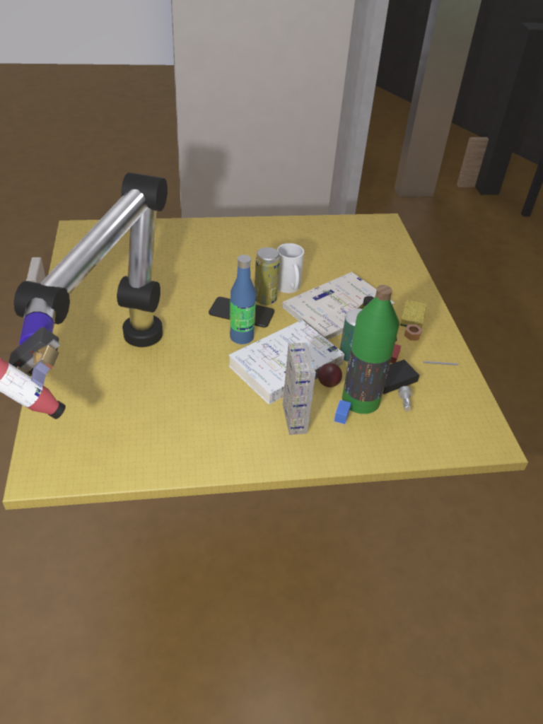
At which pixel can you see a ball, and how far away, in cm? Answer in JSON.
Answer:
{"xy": [329, 375], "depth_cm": 146.3}

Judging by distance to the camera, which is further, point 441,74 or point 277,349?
point 441,74

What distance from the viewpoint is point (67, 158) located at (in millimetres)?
4081

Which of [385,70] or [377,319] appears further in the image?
[385,70]

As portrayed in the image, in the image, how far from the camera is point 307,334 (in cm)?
158.1

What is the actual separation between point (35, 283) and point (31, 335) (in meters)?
0.161

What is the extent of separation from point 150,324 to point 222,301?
0.227 metres

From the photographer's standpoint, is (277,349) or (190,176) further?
(190,176)

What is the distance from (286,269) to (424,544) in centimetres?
109.1

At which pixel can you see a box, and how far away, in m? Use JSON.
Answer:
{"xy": [400, 376], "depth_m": 1.508}

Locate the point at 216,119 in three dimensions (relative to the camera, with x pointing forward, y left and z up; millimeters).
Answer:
(2497, 211, 931)

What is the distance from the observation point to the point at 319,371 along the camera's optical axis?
1.479 meters

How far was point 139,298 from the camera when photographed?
4.850ft

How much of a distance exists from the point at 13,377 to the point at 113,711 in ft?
3.828

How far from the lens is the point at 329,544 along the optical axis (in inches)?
85.34

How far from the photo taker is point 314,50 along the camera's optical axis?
2369mm

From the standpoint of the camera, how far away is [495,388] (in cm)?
276.2

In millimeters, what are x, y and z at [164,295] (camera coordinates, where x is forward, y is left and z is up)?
(1724, 284, 177)

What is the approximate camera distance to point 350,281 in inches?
70.18
